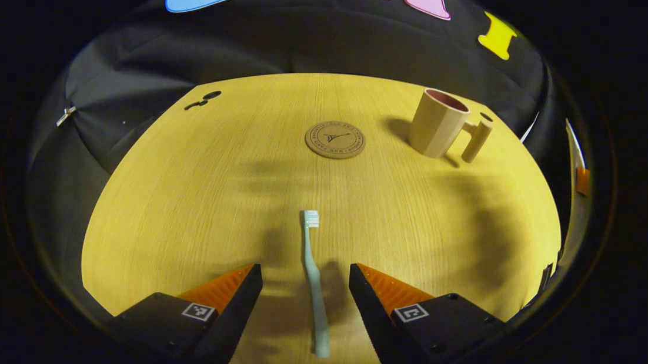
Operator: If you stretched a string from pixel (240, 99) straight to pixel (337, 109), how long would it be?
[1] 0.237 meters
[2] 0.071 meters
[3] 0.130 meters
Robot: 1
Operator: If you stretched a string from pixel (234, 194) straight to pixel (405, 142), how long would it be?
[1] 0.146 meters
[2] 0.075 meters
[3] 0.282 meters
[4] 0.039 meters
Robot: 3
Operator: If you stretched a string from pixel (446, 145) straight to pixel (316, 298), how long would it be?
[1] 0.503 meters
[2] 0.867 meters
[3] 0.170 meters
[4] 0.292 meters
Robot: 4
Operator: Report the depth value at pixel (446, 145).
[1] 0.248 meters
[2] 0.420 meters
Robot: 1
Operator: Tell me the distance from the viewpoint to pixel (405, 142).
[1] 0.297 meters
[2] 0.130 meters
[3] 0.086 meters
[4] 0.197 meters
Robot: 1
